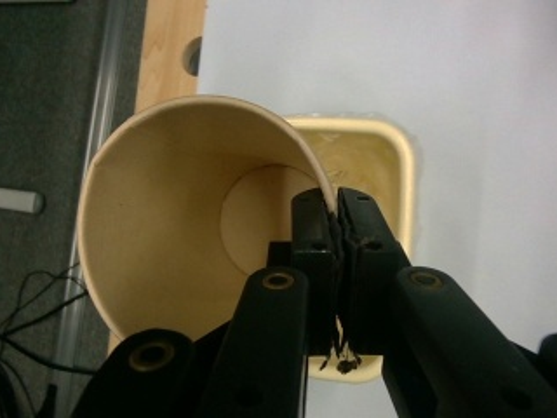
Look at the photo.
What's the length of the vector from the paper cup at pixel (187, 216) to the spot at pixel (94, 28) in mm? 1463
For this image, determine the depth of the spot at pixel (70, 155). Give it in mm. 1342
Is the paper cup at pixel (187, 216) located more distant from the camera compared to the spot at pixel (308, 96)? True or false? false
